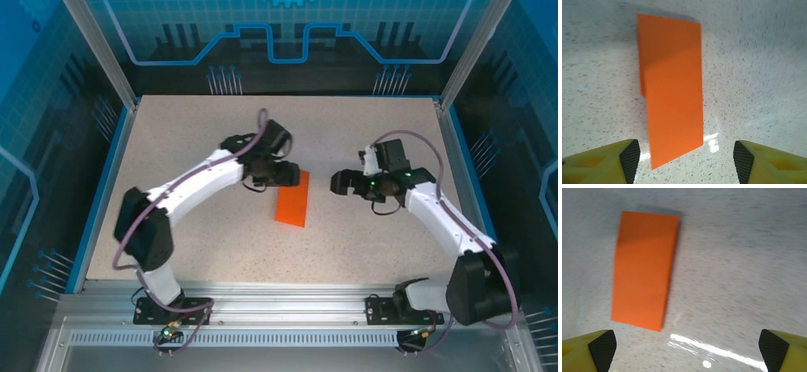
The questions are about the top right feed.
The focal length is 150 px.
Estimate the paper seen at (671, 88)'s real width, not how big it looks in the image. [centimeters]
9.0 cm
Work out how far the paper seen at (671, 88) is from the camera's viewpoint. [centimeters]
19.4 cm
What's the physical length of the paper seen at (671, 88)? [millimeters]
188 mm
